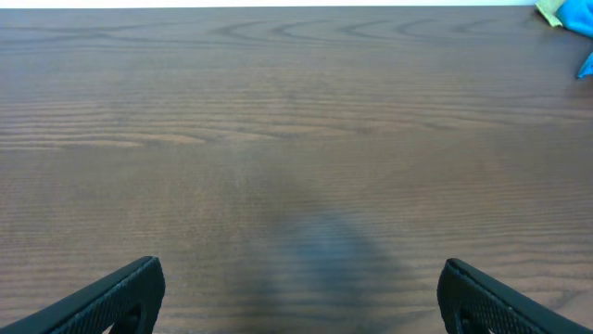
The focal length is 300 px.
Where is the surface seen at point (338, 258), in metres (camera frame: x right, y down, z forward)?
(0.031, 0.070, 0.232)

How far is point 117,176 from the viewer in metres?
0.276

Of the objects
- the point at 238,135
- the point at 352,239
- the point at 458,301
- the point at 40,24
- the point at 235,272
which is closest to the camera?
the point at 458,301

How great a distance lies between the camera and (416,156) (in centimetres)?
30.9

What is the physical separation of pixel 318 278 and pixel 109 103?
0.308 m

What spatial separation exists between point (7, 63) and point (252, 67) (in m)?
0.320

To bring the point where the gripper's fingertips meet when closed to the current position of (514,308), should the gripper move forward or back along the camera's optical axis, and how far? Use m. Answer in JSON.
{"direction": "back", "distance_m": 0.032}

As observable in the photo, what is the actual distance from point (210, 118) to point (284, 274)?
0.196m

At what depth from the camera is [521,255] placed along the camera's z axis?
0.784 ft

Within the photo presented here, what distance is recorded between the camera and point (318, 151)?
12.09 inches

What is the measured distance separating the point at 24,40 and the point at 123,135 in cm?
29.2

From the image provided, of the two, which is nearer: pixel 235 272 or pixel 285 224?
pixel 235 272

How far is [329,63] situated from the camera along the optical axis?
0.424m

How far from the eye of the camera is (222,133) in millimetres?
321

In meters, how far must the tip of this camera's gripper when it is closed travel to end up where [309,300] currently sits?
0.130

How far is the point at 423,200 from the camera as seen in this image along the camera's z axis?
0.892 feet

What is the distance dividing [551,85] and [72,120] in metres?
0.604

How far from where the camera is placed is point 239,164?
0.291 meters

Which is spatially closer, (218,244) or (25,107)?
(218,244)

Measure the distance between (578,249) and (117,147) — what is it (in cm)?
42.6

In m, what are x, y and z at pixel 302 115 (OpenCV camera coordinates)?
(0.004, -0.060, 0.345)

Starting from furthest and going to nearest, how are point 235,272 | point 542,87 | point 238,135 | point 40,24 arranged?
point 40,24
point 542,87
point 238,135
point 235,272

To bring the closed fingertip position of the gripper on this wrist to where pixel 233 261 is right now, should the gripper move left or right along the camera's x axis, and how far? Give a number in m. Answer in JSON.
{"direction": "left", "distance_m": 0.049}

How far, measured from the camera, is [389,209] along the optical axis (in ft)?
0.867

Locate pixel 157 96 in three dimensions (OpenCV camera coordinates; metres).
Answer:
(-0.170, -0.086, 0.359)

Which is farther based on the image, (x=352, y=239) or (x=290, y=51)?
(x=290, y=51)

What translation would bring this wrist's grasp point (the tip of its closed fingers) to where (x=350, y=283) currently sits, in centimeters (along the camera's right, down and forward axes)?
(3.9, 5.1, 12.5)
